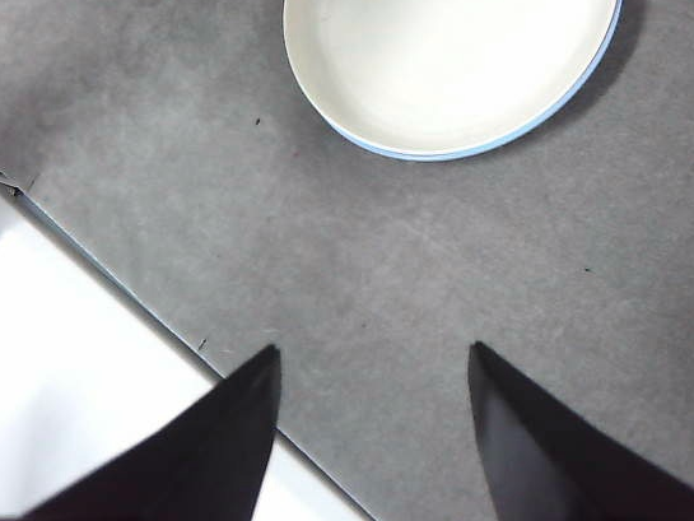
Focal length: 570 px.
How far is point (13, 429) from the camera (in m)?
0.414
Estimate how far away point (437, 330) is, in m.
0.328
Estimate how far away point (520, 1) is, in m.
0.352
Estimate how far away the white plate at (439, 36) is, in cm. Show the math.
Actual size ≈ 19.8 cm
Edge pixels: (285, 40), (608, 40)
Size in the image = 608 − 285 = 323 px
Distance = focal length × actual size / size in the image = 570 × 19.8 / 323 = 34.9 cm
